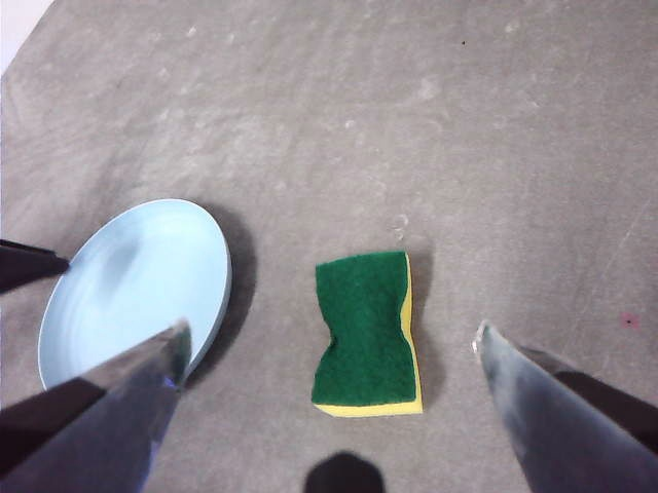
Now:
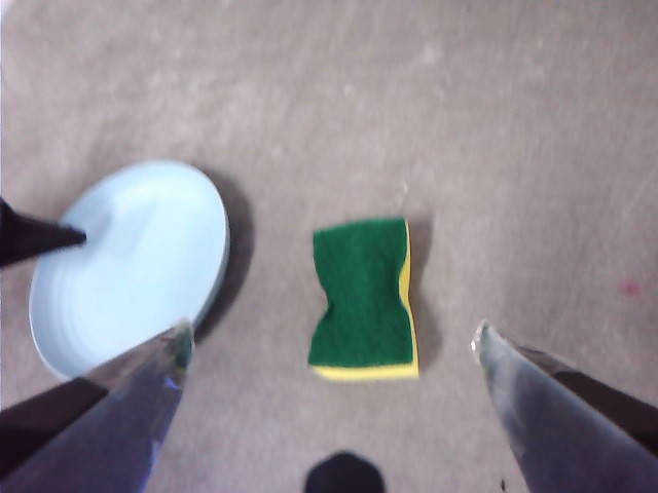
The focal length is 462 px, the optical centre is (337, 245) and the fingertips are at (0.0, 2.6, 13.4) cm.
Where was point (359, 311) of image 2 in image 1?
[362, 346]
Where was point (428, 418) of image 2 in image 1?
[433, 457]
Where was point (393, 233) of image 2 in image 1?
[393, 266]
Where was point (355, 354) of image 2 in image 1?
[358, 391]
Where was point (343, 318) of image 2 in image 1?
[346, 353]
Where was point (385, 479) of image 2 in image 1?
out of view
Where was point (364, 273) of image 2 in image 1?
[366, 306]
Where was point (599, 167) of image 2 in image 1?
[595, 199]
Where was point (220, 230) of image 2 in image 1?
[222, 263]
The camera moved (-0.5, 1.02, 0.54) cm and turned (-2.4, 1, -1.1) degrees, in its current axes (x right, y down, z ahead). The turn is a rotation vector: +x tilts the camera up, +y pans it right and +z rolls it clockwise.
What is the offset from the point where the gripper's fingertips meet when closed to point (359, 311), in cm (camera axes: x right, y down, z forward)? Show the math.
Match in image 1: (362, 346)
Lens distortion: small
Corrected for the turn = (362, 346) rotated by (2.4, -1, 1.1) degrees = (352, 326)
Parallax in y = 326 - 311 = 15 px
Pixels from centre = 326 - 245 = 81 px
Depth = (focal length · move down - pixels from centre · move ahead) / parallax = (462 · 1.02 - 81 · 0.54) / 15 = (471.24 - 43.74) / 15 = 427.5 / 15 = 28.5 cm
Right of the camera = (x - centre x) · depth / focal length = (359 - 337) · 28.5 / 462 = 1.4 cm
Down from the camera = (y - centre y) · depth / focal length = (311 - 245) · 28.5 / 462 = 4.1 cm
Offset = (right, down, depth) - fingertips = (1.4, 4.1, 28.5) - (0.0, 2.6, 13.4) = (1.4, 1.5, 15.1) cm
Is that point where the fingertips would close? no
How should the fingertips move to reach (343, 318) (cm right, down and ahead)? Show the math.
Match in image 1: (346, 353)
Lens distortion: small, but the parallax is too slight for a reliable depth
Estimated depth ≈ 29.2 cm
Right of the camera = (x - centre x) · depth / focal length = (343 - 337) · 29.2 / 462 = 0.4 cm
Down from the camera = (y - centre y) · depth / focal length = (318 - 245) · 29.2 / 462 = 4.6 cm
Offset = (right, down, depth) - fingertips = (0.4, 4.6, 29.2) - (0.0, 2.6, 13.4) = (0.4, 2.0, 15.8) cm
Is that point where the fingertips would close? no
